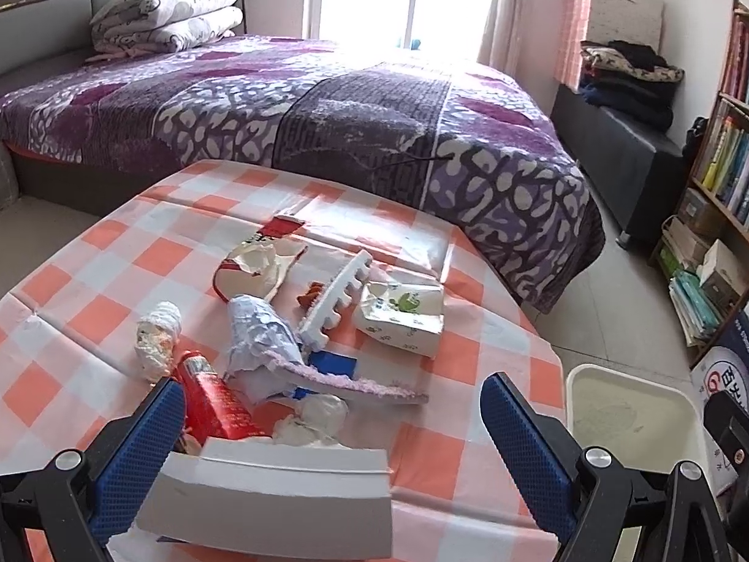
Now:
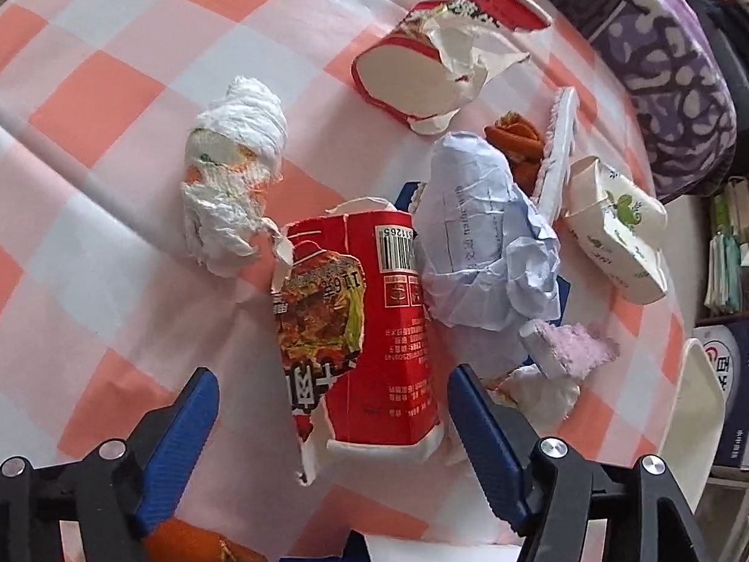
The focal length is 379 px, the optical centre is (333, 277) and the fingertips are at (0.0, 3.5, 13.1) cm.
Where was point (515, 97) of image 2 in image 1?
[321, 273]
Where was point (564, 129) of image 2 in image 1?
[340, 277]
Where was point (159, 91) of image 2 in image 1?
[129, 312]
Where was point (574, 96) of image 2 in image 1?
[363, 254]
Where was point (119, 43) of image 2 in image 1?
[109, 290]
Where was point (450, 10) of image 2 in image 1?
[247, 242]
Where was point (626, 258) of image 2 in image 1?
[396, 328]
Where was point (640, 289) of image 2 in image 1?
[423, 343]
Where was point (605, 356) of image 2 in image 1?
[398, 392]
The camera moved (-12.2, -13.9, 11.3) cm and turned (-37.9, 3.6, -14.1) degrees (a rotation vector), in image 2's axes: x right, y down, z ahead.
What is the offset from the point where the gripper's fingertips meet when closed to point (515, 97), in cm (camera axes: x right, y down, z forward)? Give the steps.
Same point in image 1: (321, 273)
Lens distortion: too large to triangulate
Estimated depth: about 20.7 cm
Right of the camera: about 11.9 cm
Down from the camera: about -11.8 cm
From the fingertips = (right, down, depth) - fingertips = (11.9, -11.8, 20.7) - (0.0, 3.5, 13.1) = (11.9, -15.3, 7.6) cm
Would the fingertips close on that exact spot? no
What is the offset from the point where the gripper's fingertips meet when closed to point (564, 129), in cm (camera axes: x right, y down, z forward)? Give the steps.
Same point in image 1: (340, 277)
Lens distortion: too large to triangulate
Estimated depth: about 17.7 cm
Right of the camera: about 13.4 cm
Down from the camera: about -8.5 cm
From the fingertips = (right, down, depth) - fingertips = (13.4, -8.5, 17.7) - (0.0, 3.5, 13.1) = (13.4, -12.0, 4.6) cm
Would the fingertips close on that exact spot? no
